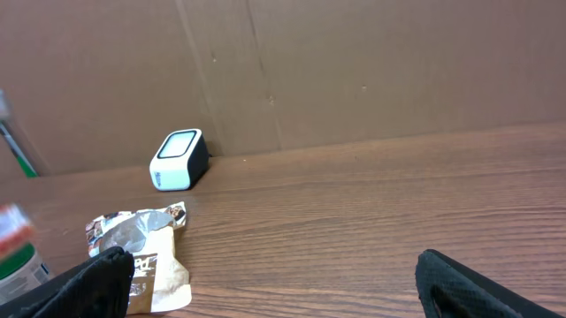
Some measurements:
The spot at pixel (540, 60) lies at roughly 19.0 inches from the camera.
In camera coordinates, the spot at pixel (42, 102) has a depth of 30.2 inches.
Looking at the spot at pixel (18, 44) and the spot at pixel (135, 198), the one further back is the spot at pixel (18, 44).
